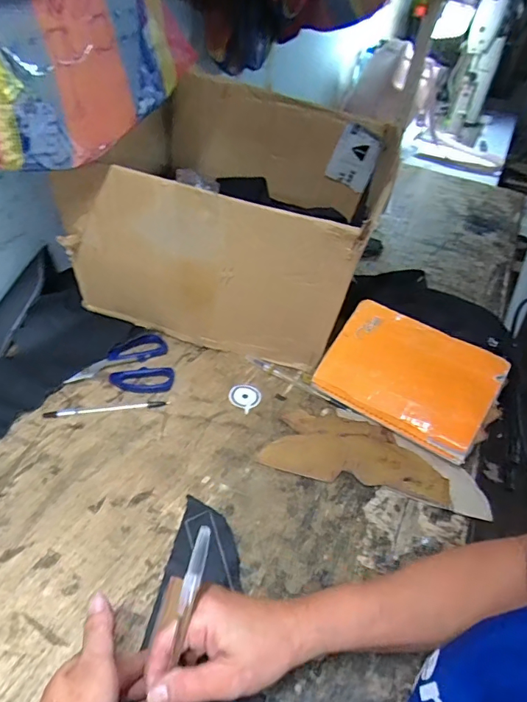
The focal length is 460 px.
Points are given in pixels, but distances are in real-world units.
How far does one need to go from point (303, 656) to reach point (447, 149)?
4.898ft

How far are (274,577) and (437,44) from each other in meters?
1.572

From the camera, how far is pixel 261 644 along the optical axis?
307mm

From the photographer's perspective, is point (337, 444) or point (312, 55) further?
point (312, 55)

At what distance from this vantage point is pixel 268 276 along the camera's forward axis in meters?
0.519

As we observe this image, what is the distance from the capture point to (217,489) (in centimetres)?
47.9

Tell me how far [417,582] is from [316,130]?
24.55 inches

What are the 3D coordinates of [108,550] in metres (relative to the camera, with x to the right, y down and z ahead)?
(-0.142, 0.183, 0.421)

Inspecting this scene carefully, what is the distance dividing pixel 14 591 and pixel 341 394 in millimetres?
392

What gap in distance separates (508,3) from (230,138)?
1.098 meters

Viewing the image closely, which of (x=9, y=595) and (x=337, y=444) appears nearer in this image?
(x=9, y=595)

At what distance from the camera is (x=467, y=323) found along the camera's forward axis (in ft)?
1.957

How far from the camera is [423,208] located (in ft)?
3.517

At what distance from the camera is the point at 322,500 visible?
1.586 ft

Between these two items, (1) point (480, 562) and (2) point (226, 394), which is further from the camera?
(2) point (226, 394)

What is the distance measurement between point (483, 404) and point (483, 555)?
211 mm

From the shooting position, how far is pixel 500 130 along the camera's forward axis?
1686 millimetres

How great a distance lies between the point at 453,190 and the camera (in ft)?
3.824

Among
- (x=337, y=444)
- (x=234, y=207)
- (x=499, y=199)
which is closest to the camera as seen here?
(x=234, y=207)

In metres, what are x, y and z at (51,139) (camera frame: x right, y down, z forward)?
(-0.179, -0.179, 0.388)

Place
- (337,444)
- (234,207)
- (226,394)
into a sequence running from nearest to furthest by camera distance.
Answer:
1. (234,207)
2. (337,444)
3. (226,394)

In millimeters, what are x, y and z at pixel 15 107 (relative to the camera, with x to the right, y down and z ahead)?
(-190, -187, 350)

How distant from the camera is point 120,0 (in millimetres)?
419
